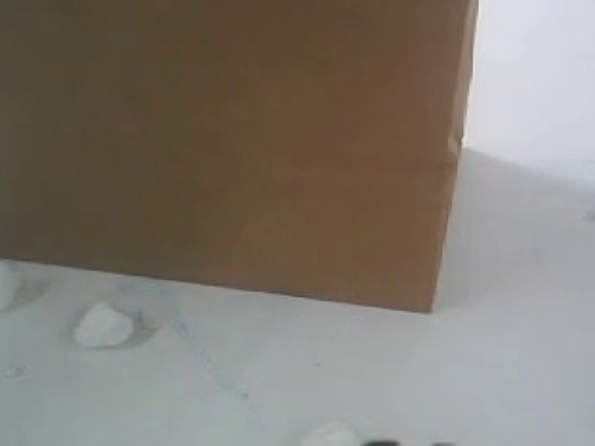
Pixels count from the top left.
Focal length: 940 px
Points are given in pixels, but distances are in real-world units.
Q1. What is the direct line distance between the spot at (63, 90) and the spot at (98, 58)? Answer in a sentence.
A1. The distance from the spot at (63, 90) to the spot at (98, 58) is 2.1 centimetres.

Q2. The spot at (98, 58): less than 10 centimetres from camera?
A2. no

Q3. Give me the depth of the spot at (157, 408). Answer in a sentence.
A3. Along the camera's viewing axis, the spot at (157, 408) is 34.7 centimetres out.

